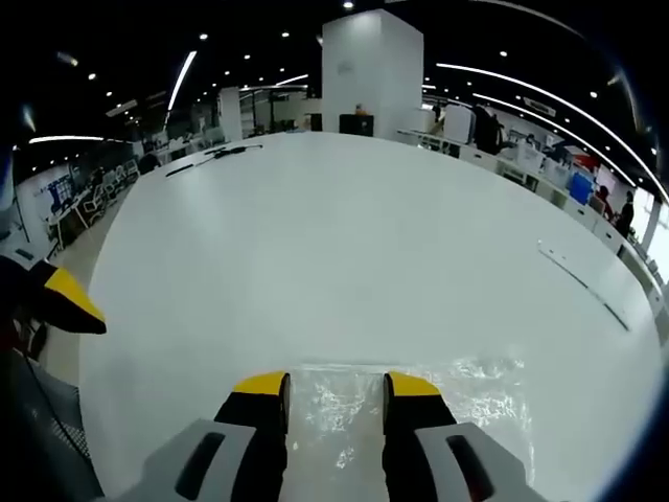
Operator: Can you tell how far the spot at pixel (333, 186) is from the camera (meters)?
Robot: Approx. 0.385 meters.
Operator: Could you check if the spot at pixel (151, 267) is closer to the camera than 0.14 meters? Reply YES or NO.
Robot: NO.
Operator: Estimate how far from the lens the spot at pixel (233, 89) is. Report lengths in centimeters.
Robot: Approx. 375.9 centimeters.
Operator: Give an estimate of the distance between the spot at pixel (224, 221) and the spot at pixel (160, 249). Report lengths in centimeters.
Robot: Approx. 10.5 centimeters.
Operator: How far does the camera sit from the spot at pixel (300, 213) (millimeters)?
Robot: Approx. 299 millimeters.
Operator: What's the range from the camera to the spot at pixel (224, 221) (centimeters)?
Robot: Approx. 28.7 centimeters.
